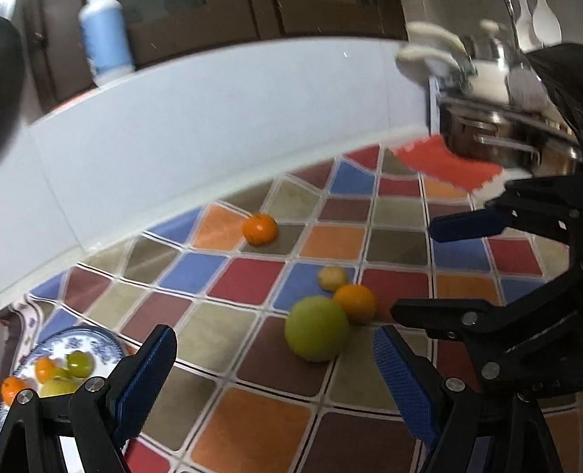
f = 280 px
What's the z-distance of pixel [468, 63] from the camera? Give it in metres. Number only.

0.400

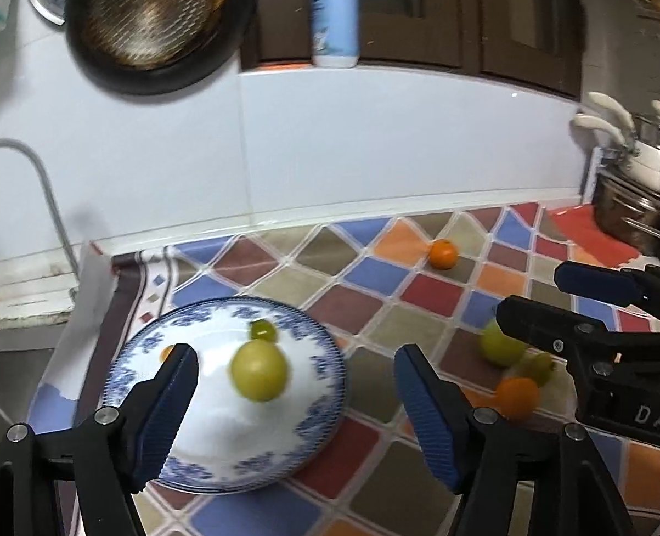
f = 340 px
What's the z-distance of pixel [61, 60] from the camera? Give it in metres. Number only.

0.249

